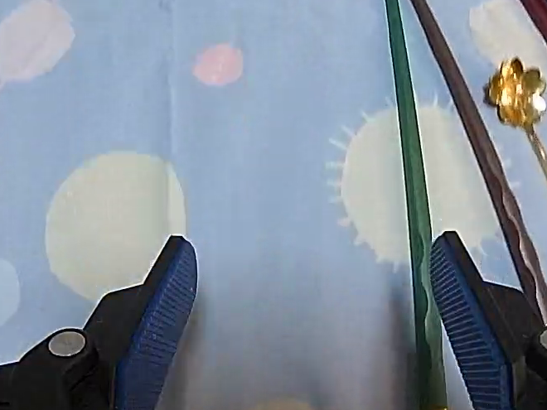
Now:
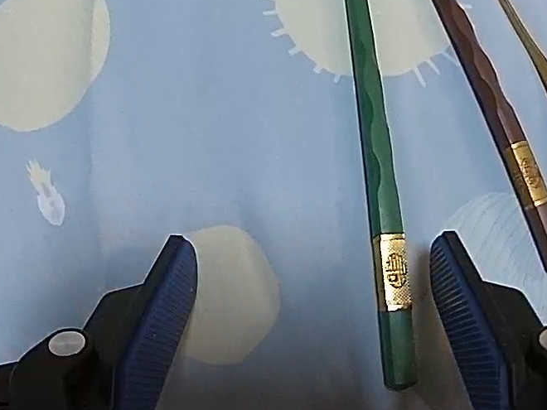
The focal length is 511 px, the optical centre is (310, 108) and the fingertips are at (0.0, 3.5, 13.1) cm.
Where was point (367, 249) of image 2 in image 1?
out of view
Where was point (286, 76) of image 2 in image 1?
[350, 265]
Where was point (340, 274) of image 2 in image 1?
out of view
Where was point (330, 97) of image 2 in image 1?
[389, 287]
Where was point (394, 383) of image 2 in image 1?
out of view
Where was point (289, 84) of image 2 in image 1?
[352, 272]
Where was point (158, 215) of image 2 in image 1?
[232, 387]
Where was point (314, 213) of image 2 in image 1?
[369, 388]
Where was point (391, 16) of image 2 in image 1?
[447, 201]
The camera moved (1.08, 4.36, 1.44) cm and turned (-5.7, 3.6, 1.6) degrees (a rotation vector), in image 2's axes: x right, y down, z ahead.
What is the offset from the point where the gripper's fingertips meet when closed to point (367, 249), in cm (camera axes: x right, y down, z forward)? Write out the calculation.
In image 1: out of view, so can't triangulate
Depth by eye: about 12.8 cm
Right of the camera = (x - centre x) * depth / focal length = (367 - 310) * 12.8 / 511 = 1.4 cm
Down from the camera = (y - centre y) * depth / focal length = (249 - 108) * 12.8 / 511 = 3.5 cm
From the fingertips = (right, down, depth) - fingertips = (1.4, 3.5, 12.8) - (0.0, 3.5, 13.1) = (1.4, 0.0, -0.3) cm
Between the fingers? yes
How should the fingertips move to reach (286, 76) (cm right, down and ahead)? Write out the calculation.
In image 1: (350, 265)
Lens distortion: small
With the camera's turn undone = (350, 265) rotated by (5.7, -3.6, -1.6) degrees = (321, 210)
Parallax in y = 210 - 76 = 134 px
Pixels from centre = 210 - 108 = 102 px
Depth = (focal length * move down - pixels from centre * move ahead) / parallax = (511 * 4.36 - 102 * 1.44) / 134 = (2227.96 - 146.88) / 134 = 2081.08 / 134 = 15.5 cm
Right of the camera = (x - centre x) * depth / focal length = (286 - 310) * 15.5 / 511 = -0.7 cm
Down from the camera = (y - centre y) * depth / focal length = (76 - 108) * 15.5 / 511 = -1.0 cm
From the fingertips = (right, down, depth) - fingertips = (-0.7, -1.0, 15.5) - (0.0, 3.5, 13.1) = (-0.7, -4.5, 2.4) cm
Between the fingers? no
